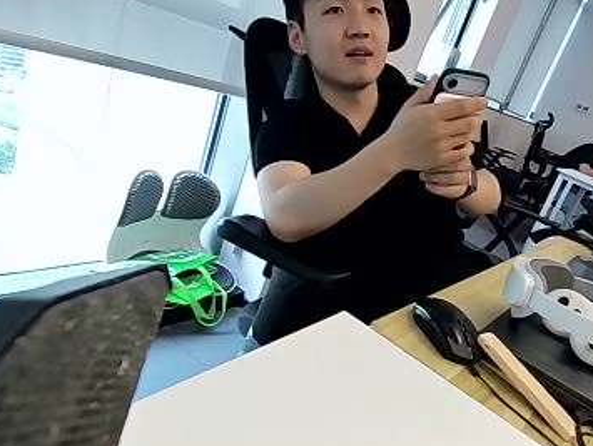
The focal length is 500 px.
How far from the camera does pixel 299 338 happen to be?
1.616 feet

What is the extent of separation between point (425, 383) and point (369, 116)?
61.2 cm

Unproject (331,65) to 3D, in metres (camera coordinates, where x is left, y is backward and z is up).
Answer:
(-0.064, -0.909, 0.271)

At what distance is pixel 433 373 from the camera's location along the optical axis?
491 millimetres

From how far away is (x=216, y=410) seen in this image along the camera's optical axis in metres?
0.372

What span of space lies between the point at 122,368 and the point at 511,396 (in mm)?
509

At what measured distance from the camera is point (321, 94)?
0.957 m

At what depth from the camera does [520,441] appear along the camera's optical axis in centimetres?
41.7

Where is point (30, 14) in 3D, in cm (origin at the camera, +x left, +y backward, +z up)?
(53.3, -119.8, 42.3)

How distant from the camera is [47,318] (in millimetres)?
69

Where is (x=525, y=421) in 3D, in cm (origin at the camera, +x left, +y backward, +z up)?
(-22.6, -46.1, -19.8)

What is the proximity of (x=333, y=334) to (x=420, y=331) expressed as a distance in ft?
0.425

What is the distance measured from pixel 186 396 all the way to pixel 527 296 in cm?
41.5

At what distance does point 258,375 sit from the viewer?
0.422 m

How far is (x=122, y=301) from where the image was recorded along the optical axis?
0.277ft

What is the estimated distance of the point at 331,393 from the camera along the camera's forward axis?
1.381 feet
